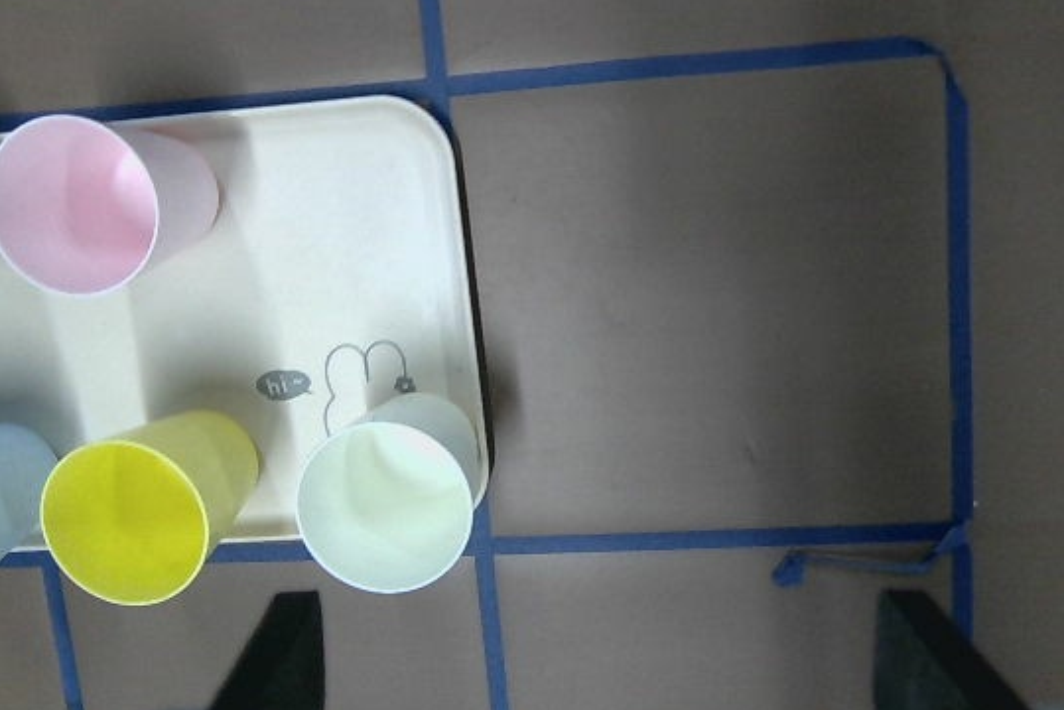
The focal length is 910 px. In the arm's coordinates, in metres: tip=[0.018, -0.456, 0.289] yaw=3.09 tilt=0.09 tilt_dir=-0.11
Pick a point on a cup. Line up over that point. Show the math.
Cup: pixel (91, 200)
Spot straight below the gripper: (618, 333)
Gap right in the picture ≈ -0.251 m
Gap up in the picture ≈ 0.070 m
Picture right, in the arm's axes = (cos(yaw), sin(yaw)) = (cos(3.09), sin(3.09)) = (-0.999, 0.052)
Picture up, in the arm's axes = (-sin(yaw), cos(yaw)) = (-0.052, -0.999)
Move = gap right × picture right + gap up × picture up = -0.251 × (-0.999, 0.052) + 0.070 × (-0.052, -0.999) = (0.247, -0.083) m
New position = tip + move = (0.018, -0.456) + (0.247, -0.083) = (0.265, -0.539) m
Distance to move = √(0.247² + (-0.083)²) = 0.261 m
Lined up before moving (within 0.02 m)? 0.261 ≥ 0.02, so no
